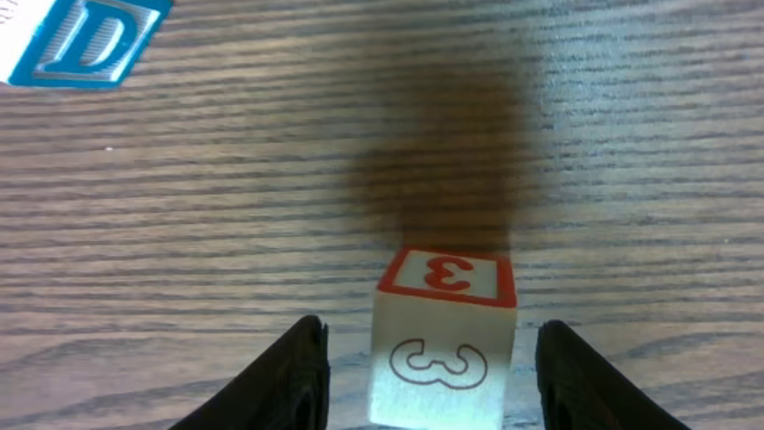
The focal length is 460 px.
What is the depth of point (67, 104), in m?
0.123
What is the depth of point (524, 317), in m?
0.122
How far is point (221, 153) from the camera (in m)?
0.121
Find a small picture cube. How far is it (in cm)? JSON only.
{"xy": [445, 292], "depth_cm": 9.3}
